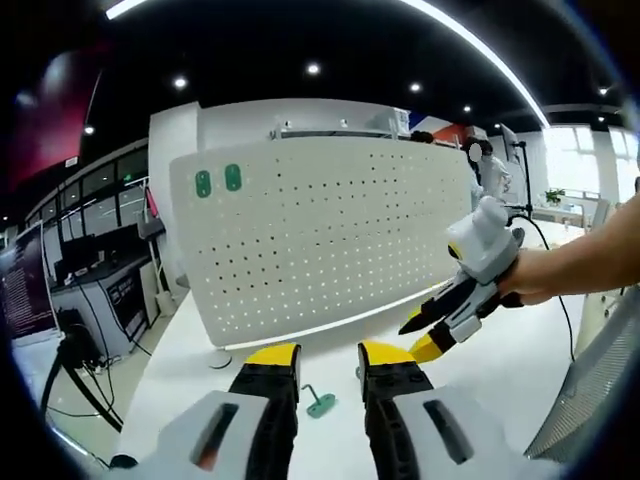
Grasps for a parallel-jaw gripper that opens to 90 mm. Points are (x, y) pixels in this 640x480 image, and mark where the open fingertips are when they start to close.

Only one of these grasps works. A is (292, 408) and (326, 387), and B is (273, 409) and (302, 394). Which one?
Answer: A

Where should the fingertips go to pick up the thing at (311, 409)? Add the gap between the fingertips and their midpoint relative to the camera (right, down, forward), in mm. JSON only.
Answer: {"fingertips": [[300, 408], [325, 392]], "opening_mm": 42, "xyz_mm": [-17, 208, 226]}

